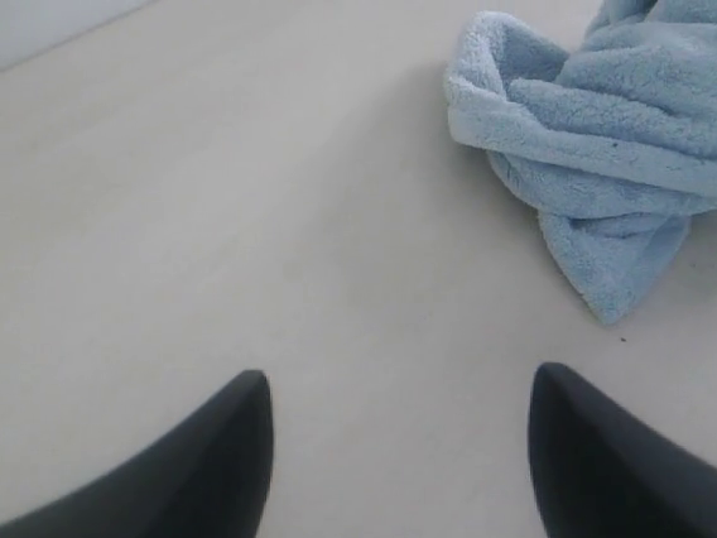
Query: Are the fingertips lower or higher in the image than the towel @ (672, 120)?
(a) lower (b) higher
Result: a
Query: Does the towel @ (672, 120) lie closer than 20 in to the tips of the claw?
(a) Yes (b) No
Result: a
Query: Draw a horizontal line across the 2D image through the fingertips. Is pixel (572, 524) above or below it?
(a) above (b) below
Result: b
